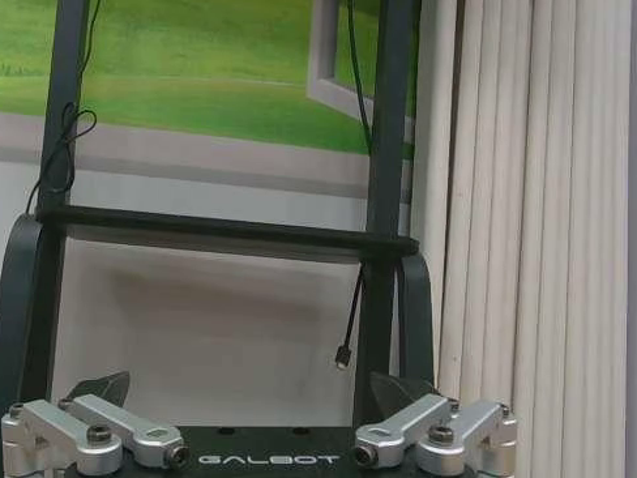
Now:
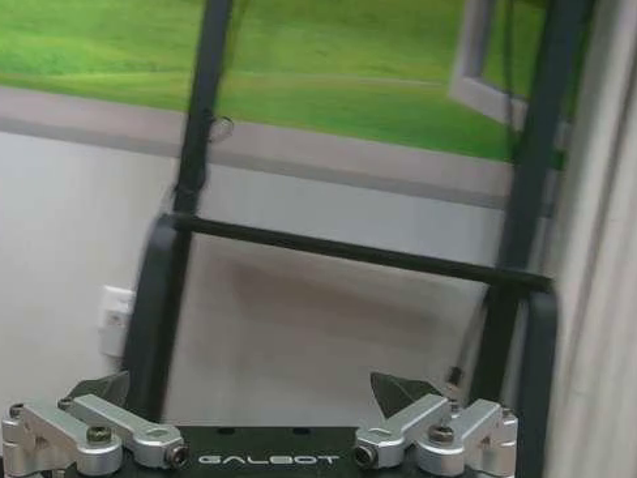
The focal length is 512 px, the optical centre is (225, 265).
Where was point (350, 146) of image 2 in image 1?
[219, 146]
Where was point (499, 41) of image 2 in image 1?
[345, 45]
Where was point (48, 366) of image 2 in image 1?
out of view
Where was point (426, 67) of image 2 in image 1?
[283, 69]
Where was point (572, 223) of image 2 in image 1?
[426, 203]
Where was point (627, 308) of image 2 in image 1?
[480, 275]
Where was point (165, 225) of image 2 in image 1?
[28, 222]
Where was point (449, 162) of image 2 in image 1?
[314, 157]
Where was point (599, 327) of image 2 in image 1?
[460, 294]
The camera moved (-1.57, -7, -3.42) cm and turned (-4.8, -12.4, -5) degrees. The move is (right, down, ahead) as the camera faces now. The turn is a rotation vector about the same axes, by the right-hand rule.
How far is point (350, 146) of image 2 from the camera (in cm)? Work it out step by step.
Same point in image 1: (219, 146)
Lens distortion: small
Corrected for the turn = (219, 146) rotated by (4.8, 12.4, 5) degrees = (345, 101)
Disparity in y = 101 - 146 = -45 px
Pixels from centre = 101 - 265 = -164 px
Depth = (focal length * move down - pixels from centre * move ahead) / disparity = (512 * (-7) - (-164) * (-3.42)) / (-45) = (-3584 - 560.88) / (-45) = -4144.88 / (-45) = 92.1 cm
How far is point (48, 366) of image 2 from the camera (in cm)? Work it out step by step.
Same point in image 1: out of view, so can't triangulate
Depth ≈ 98.3 cm
